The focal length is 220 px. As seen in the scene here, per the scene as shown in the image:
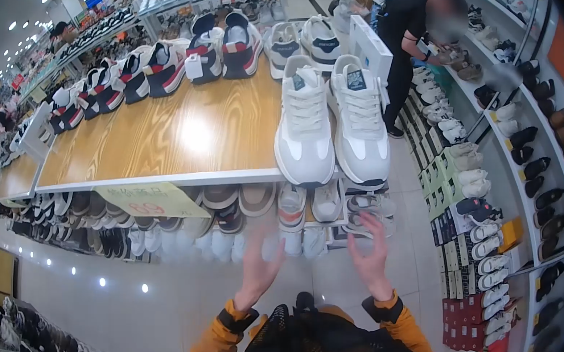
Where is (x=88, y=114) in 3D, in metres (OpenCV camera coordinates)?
(-0.653, -0.218, 0.527)

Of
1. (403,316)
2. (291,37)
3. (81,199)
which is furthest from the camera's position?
(81,199)

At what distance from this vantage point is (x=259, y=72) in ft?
1.783

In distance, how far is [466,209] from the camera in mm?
1001

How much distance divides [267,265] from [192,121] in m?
0.357

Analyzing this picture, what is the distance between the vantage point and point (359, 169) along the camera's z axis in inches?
13.54

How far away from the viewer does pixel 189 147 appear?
443 millimetres

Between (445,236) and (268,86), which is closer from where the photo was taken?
(268,86)

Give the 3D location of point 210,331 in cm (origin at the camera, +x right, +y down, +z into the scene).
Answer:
(-13.4, 30.9, 34.6)

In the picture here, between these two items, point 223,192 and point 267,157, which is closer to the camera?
point 267,157

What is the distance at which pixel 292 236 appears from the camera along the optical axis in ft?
3.267

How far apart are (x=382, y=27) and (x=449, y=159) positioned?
3.253 feet

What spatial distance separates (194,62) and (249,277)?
0.506 metres

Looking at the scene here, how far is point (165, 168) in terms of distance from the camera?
0.422 m

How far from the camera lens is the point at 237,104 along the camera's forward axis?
19.34 inches

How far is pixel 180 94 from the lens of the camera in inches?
20.99

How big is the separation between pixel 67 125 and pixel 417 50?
1893mm

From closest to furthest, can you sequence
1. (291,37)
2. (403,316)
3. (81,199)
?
(403,316) → (291,37) → (81,199)

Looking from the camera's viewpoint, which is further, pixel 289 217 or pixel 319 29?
pixel 289 217

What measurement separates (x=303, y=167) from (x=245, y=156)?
129mm

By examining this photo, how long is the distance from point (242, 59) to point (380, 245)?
530mm

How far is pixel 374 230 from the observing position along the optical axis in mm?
374

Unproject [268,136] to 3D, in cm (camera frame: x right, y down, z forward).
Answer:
(-2.6, -8.1, 44.6)
